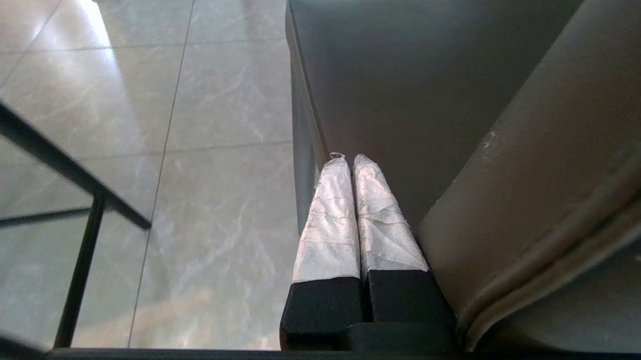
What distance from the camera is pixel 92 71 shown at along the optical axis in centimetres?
121.5

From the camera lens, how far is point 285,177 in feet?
3.08

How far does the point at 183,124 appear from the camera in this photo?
1.06 metres

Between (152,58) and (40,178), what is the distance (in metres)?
0.62

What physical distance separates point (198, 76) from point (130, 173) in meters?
0.47

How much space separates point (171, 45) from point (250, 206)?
886 mm

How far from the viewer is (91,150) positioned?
984 mm

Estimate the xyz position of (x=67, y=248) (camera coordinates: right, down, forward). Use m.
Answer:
(-0.630, 0.160, 0.793)

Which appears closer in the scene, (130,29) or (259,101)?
(259,101)

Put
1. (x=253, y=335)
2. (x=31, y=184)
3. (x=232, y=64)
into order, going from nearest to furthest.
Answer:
(x=253, y=335) → (x=31, y=184) → (x=232, y=64)

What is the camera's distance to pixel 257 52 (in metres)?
1.30

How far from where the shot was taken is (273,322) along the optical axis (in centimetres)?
70.3

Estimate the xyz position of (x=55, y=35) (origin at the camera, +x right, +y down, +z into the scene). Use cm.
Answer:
(-112.2, -62.6, 135.4)

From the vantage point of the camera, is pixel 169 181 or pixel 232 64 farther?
pixel 232 64

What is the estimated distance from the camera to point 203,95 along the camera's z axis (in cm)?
114.7

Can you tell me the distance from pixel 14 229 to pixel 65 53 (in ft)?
2.69

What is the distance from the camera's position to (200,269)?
2.538 feet
